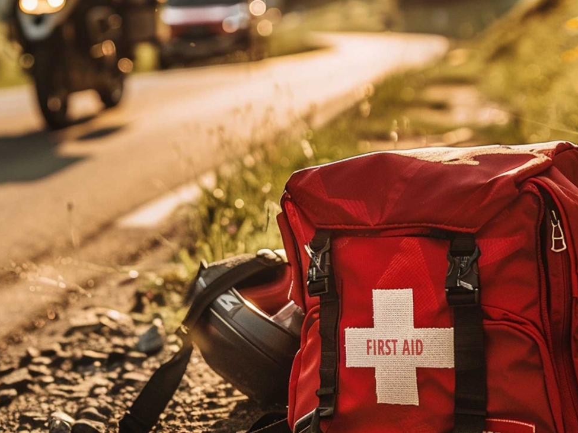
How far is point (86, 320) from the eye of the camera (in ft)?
10.1

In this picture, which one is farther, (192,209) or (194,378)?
(192,209)

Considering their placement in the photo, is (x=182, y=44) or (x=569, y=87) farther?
(x=182, y=44)

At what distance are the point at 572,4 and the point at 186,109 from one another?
4586mm

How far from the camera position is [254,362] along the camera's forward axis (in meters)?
2.17

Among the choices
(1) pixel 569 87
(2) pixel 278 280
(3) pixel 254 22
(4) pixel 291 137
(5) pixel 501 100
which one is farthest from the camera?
(3) pixel 254 22

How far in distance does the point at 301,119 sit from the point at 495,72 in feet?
20.6

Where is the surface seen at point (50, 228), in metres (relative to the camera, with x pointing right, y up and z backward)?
(-1.29, -0.06, -4.75)

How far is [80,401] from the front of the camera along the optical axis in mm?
2480

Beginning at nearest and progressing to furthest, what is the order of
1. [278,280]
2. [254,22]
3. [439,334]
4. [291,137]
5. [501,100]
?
1. [439,334]
2. [278,280]
3. [291,137]
4. [501,100]
5. [254,22]

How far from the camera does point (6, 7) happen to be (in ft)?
26.6

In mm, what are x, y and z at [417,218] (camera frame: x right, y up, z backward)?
(253, -5, -1759)

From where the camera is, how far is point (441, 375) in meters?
1.73

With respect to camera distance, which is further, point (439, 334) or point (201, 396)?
point (201, 396)

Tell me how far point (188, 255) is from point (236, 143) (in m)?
0.62

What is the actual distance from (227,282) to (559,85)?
4.93 m

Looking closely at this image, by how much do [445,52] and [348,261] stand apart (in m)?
16.0

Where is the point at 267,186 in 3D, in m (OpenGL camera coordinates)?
(-0.08, 0.11, -3.41)

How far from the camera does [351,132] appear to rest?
602cm

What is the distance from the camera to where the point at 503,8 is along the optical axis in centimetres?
3168

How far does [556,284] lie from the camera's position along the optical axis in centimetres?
169

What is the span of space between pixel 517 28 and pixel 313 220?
12108mm

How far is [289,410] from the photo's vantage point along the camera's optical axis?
1.90m
